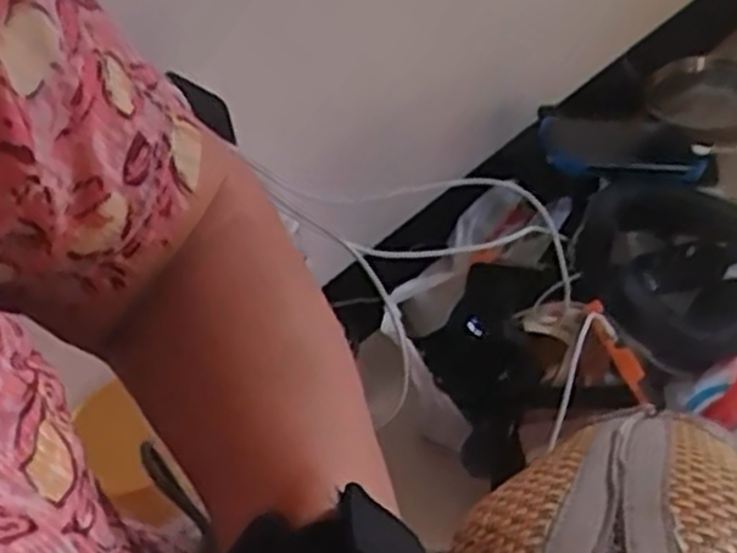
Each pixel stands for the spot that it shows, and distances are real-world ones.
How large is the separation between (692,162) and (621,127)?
0.081m

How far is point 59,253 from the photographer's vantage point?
0.239 m

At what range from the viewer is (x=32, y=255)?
23.6 cm

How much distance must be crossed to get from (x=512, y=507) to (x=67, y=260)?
173 millimetres

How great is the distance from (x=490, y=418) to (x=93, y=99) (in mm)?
587

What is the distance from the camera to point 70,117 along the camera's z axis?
224mm

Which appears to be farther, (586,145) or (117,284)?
(586,145)

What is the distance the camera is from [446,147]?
105.8 centimetres

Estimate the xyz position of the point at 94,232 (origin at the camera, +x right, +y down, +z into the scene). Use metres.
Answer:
(-0.076, -0.012, 0.242)

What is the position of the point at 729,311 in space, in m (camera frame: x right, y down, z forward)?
(0.318, 0.031, 0.773)

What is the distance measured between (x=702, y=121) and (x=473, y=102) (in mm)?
364

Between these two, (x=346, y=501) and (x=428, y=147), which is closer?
(x=346, y=501)

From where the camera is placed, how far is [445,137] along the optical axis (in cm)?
103.7

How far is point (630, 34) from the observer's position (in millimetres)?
1002

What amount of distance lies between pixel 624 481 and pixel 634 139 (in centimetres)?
68.6

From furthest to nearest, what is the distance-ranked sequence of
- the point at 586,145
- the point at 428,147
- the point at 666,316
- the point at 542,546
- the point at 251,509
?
the point at 428,147 → the point at 586,145 → the point at 666,316 → the point at 542,546 → the point at 251,509

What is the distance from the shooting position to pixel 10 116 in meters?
0.204

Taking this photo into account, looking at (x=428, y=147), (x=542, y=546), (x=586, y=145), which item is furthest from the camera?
(x=428, y=147)

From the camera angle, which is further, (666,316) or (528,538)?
(666,316)

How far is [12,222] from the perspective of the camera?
22.4cm

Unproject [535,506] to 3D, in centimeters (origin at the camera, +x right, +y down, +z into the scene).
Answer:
(5.8, 8.0, 30.7)

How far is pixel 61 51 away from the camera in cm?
22.2

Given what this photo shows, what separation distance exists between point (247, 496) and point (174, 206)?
0.088 metres
